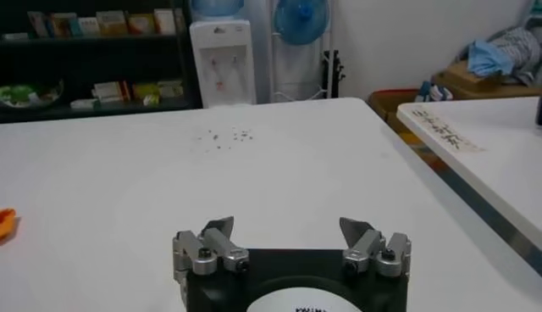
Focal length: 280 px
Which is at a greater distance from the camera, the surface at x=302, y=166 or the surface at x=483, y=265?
Farther: the surface at x=302, y=166
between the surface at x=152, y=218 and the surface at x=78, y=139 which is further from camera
The surface at x=78, y=139 is the farther one.
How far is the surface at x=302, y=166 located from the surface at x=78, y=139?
Around 455 mm, point to point.
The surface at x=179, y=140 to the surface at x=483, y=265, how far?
It comes to 488 mm.
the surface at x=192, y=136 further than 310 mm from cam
yes
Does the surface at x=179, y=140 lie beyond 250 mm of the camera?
yes
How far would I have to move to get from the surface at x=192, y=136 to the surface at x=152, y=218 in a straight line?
The distance is about 223 mm.
